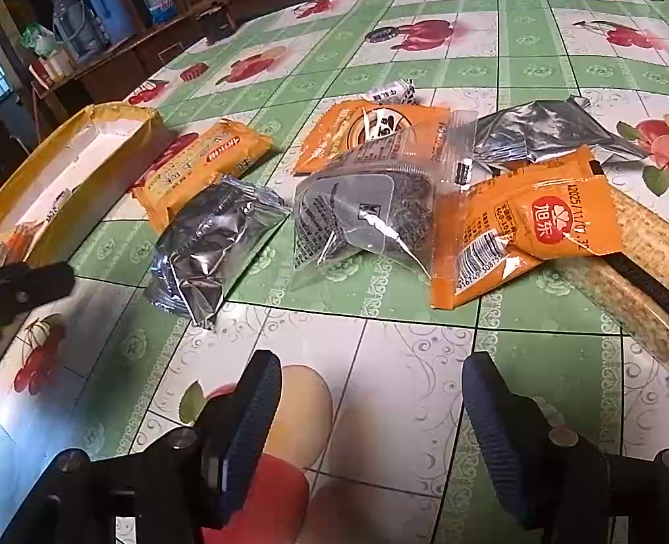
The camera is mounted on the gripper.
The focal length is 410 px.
Give me the depth of the point at (423, 521). I need it in cm. A rough figure will do. Number only. 11
Judging by depth only, is the point at (455, 278) nearer to the viewer than the point at (621, 440)? (yes/no) no
Work out how far the point at (508, 138) is from the camera's viewpoint. I need it in cm. A rough figure will do. Number only. 18
camera distance: the point at (401, 197) less than the point at (125, 400)? (yes/no) yes
How far is the point at (553, 334) from where the picture was taken, in cm? A rough figure will do. Number only. 14
